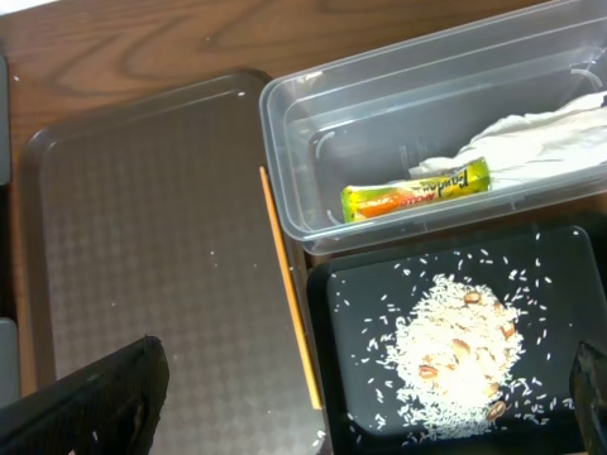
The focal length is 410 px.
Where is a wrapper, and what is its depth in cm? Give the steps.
Position in the image: (419, 196)
Edge pixels: (343, 206), (488, 174)
Size in pixels = √((488 − 343)² + (206 − 174)²) = 148 px
Physical size ≈ 13.2 cm
Distance from the camera = focal length × physical size / size in pixels = 410 × 13.2 / 148 = 36.6 cm
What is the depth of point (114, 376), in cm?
7.6
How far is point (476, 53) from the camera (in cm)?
34.6
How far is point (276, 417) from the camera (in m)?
0.38
